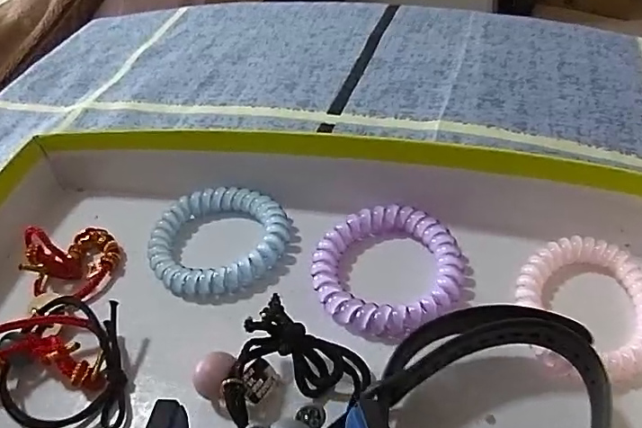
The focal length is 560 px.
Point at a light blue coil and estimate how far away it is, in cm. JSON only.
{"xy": [218, 200], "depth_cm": 21.8}
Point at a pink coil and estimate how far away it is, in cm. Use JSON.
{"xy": [637, 355], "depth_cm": 13.8}
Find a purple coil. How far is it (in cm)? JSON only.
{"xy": [368, 318], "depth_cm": 16.7}
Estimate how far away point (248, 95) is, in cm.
27.6
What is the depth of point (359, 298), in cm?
17.1
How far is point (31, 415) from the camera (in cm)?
17.8
